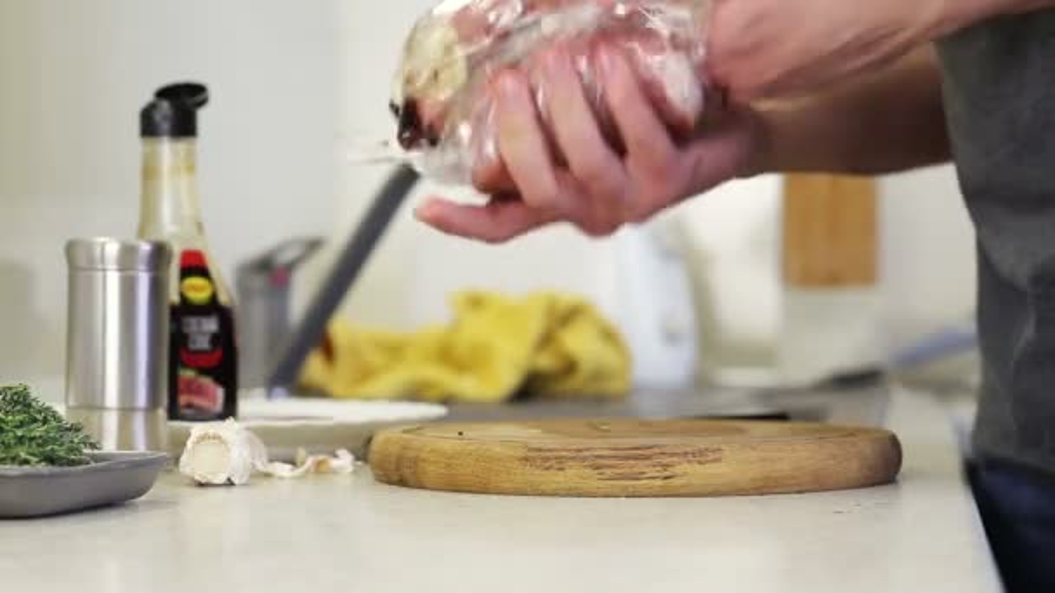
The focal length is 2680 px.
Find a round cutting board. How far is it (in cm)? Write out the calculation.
Location: (635, 456)
Endpoints: (370, 456), (896, 456)
Size in the image = 896 - 370 = 526 px
Actual size ≈ 28.4 cm
Distance = focal length * actual size / size in the image = 2680 * 28.4 / 526 = 144.7 cm
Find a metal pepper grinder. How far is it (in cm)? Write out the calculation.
Location: (118, 342)
Endpoints: (115, 240), (124, 449)
Size in the image = sqrt((124 - 115)^2 + (449 - 240)^2) = 209 px
Actual size ≈ 11.6 cm
Distance = focal length * actual size / size in the image = 2680 * 11.6 / 209 = 148.7 cm
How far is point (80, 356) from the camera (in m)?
1.481
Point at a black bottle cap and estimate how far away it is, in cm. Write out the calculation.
Location: (174, 111)
Endpoints: (139, 134), (207, 89)
Size in the image = sqrt((207 - 139)^2 + (134 - 89)^2) = 82 px
Actual size ≈ 4.9 cm
Distance = focal length * actual size / size in the image = 2680 * 4.9 / 82 = 160.1 cm
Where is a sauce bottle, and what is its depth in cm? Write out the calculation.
Location: (191, 260)
Endpoints: (163, 87), (212, 420)
Size in the image = sqrt((212 - 163)^2 + (420 - 87)^2) = 337 px
Actual size ≈ 20.5 cm
Distance = focal length * actual size / size in the image = 2680 * 20.5 / 337 = 163.0 cm
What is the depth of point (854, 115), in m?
1.759
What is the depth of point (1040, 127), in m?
1.484
